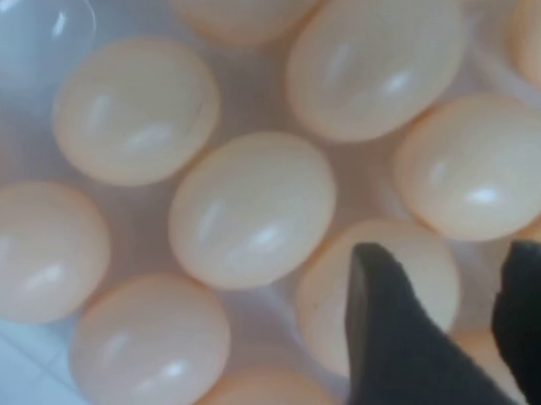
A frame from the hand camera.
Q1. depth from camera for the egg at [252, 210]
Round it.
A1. 17cm

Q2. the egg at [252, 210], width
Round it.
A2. 5cm

